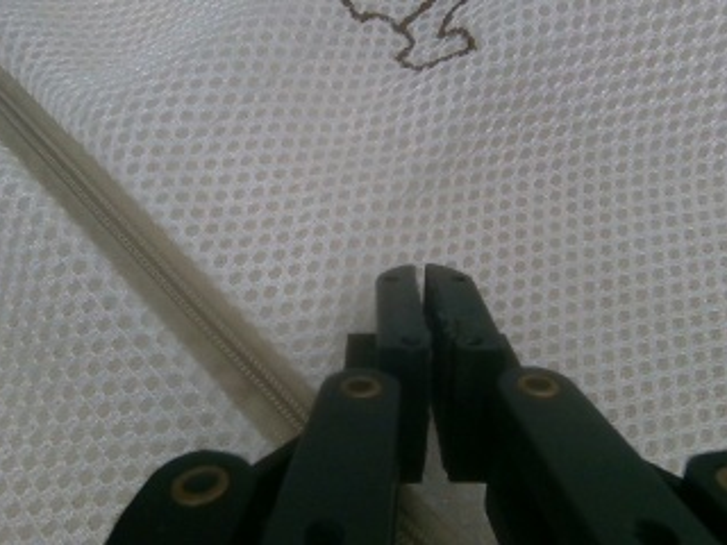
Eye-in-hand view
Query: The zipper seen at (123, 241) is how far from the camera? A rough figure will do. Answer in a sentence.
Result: The zipper seen at (123, 241) appears at a camera distance of 0.10 metres.
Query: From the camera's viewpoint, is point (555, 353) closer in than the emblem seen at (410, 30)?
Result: yes
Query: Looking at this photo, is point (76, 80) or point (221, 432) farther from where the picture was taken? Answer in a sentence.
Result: Checking point (76, 80) against point (221, 432), the farther from the camera turns out to be point (76, 80).
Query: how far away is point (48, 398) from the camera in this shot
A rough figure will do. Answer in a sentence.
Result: Point (48, 398) has a depth from the camera of 0.09 metres.
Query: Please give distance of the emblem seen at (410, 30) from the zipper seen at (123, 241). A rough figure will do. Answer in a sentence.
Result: Measured point to point, the emblem seen at (410, 30) and the zipper seen at (123, 241) are 0.09 metres apart.
